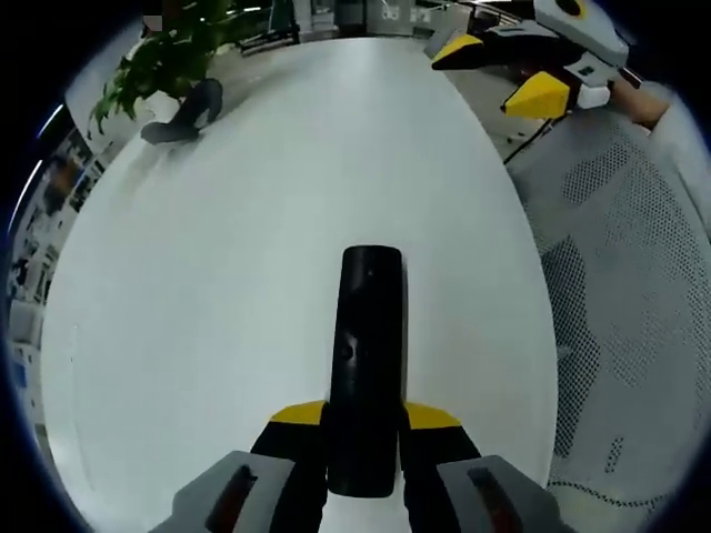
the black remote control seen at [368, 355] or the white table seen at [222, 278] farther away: the white table
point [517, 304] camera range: 14.5 cm
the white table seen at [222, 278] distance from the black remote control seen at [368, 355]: 12.5 cm
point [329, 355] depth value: 13.5 cm
